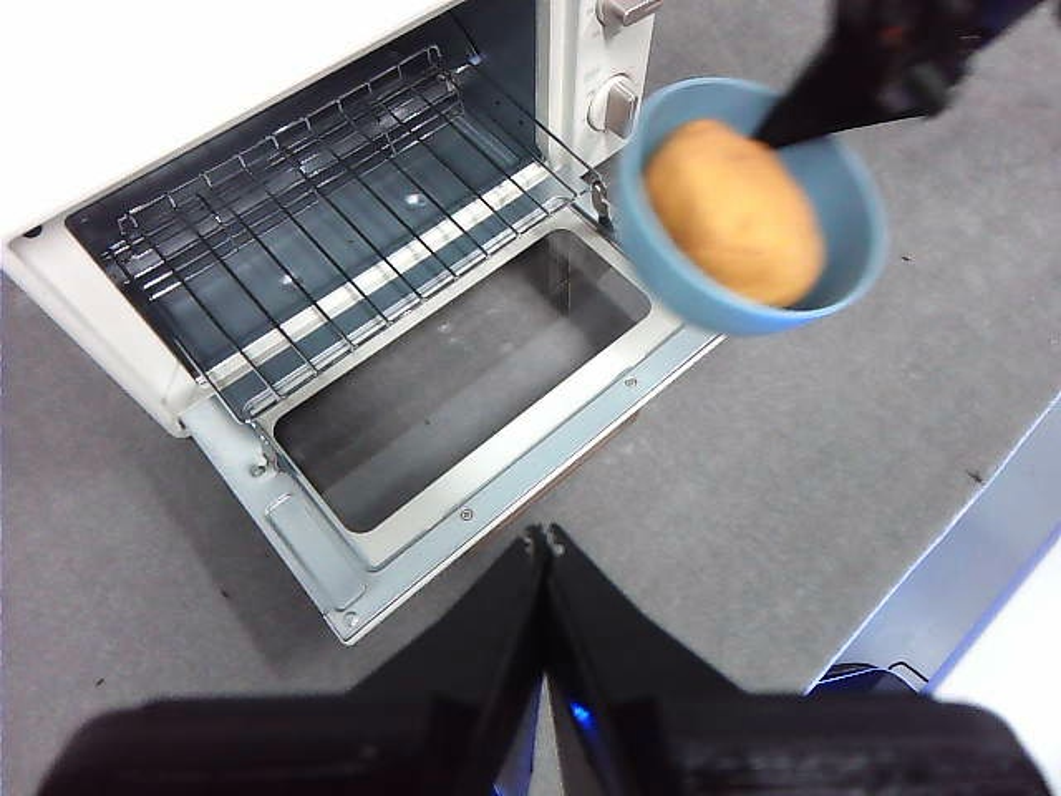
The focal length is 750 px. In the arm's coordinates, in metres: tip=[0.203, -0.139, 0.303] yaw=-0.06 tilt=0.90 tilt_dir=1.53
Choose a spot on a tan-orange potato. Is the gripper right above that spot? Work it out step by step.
Tan-orange potato: at (731, 211)
Where the gripper would land: (562, 763)
Offset right in the picture ≈ 0.076 m
Offset up in the picture ≈ 0.191 m
Picture right, in the arm's axes = (cos(yaw), sin(yaw)) = (cos(-0.06), sin(-0.06)) = (0.998, -0.060)
Picture up, in the arm's axes = (-sin(yaw), cos(yaw)) = (0.060, 0.998)
Move = offset right * picture right + offset up * picture up = 0.076 * (0.998, -0.060) + 0.191 * (0.060, 0.998) = (0.087, 0.186) m
New position = tip + move = (0.203, -0.139) + (0.087, 0.186) = (0.290, 0.047) m
Distance to move = sqrt(0.087^2 + 0.186^2) = 0.205 m
Lined up (within 0.02 m)? 0.205 >= 0.02, so no
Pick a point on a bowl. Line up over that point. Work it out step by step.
Bowl: at (839, 198)
Where the gripper would land: (562, 763)
Offset right in the picture ≈ 0.136 m
Offset up in the picture ≈ 0.225 m
Picture right, in the arm's axes = (cos(yaw), sin(yaw)) = (cos(-0.06), sin(-0.06)) = (0.998, -0.060)
Picture up, in the arm's axes = (-sin(yaw), cos(yaw)) = (0.060, 0.998)
Move = offset right * picture right + offset up * picture up = 0.136 * (0.998, -0.060) + 0.225 * (0.060, 0.998) = (0.149, 0.216) m
New position = tip + move = (0.203, -0.139) + (0.149, 0.216) = (0.352, 0.077) m
Distance to move = sqrt(0.149^2 + 0.216^2) = 0.262 m
Lined up to begin with (within 0.02 m)? 0.262 >= 0.02, so no
